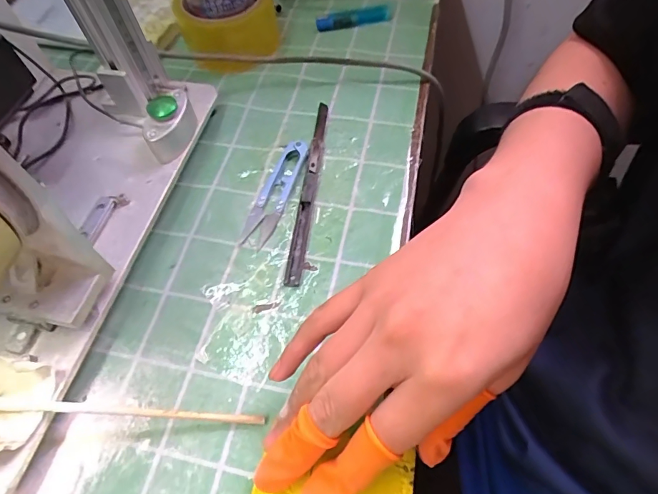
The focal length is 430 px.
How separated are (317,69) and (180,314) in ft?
0.835

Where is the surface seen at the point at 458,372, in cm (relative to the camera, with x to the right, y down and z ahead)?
(5.2, 5.0, 17.2)

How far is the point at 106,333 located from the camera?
0.290 metres

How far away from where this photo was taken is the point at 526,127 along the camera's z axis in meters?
0.266

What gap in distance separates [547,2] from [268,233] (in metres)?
0.524

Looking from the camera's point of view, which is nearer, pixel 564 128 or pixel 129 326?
pixel 564 128

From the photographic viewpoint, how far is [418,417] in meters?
0.178

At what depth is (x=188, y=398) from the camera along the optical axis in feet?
0.870

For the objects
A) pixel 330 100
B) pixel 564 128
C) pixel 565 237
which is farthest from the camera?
pixel 330 100

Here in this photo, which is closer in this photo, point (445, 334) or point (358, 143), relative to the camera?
point (445, 334)

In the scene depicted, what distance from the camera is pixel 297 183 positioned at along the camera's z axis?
346 mm

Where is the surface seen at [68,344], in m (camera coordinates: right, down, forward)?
(-0.162, 0.060, 0.265)

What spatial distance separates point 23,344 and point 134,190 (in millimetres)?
128

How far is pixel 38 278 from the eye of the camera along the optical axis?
261mm

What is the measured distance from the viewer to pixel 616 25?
11.34 inches

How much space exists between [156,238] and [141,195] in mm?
35

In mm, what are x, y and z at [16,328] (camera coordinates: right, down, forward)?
(-195, 51, 266)

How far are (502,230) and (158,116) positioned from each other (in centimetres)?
25.9

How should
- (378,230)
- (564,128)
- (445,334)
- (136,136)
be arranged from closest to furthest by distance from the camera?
(445,334) < (564,128) < (378,230) < (136,136)

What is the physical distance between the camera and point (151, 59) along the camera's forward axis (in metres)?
0.362

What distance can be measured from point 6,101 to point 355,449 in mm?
351

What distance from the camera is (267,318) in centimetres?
28.8

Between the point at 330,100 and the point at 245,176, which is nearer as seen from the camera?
the point at 245,176
